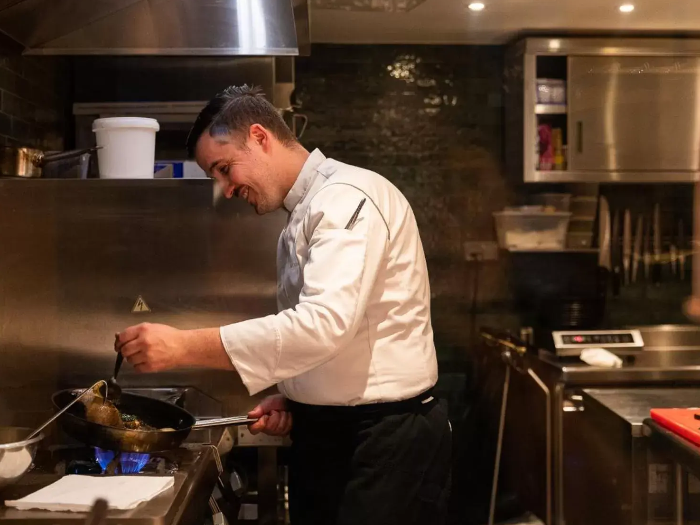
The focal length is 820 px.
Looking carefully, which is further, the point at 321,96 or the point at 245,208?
the point at 321,96

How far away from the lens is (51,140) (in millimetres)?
3299

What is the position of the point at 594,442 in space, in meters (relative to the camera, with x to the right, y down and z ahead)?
(0.86, 0.63, 2.89)

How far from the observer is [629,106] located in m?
3.76

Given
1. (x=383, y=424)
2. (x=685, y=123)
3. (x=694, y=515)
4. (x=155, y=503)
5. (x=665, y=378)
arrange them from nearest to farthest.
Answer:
(x=155, y=503), (x=383, y=424), (x=694, y=515), (x=665, y=378), (x=685, y=123)

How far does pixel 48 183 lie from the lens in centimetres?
257

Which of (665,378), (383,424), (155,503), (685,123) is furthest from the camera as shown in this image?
(685,123)

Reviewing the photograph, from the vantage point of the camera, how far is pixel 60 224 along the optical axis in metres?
2.59

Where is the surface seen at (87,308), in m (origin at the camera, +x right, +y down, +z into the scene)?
(-0.85, 0.15, 2.61)

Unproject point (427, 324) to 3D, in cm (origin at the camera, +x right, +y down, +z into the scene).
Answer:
(19, 15, 201)

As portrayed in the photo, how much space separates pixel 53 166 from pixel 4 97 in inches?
13.9

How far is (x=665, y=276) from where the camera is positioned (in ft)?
13.5

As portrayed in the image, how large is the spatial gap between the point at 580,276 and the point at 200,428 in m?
2.67

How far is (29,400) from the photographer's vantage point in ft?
8.12

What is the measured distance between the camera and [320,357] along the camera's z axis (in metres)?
1.70

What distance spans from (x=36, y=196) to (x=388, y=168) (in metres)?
1.90

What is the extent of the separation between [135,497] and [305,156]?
97cm

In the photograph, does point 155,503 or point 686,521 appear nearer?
point 155,503

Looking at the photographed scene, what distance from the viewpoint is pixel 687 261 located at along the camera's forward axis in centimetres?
413

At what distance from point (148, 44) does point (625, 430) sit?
1.99 meters

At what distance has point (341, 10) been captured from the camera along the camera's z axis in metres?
3.38

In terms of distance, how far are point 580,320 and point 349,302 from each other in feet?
7.49

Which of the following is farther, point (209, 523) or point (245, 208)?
point (245, 208)
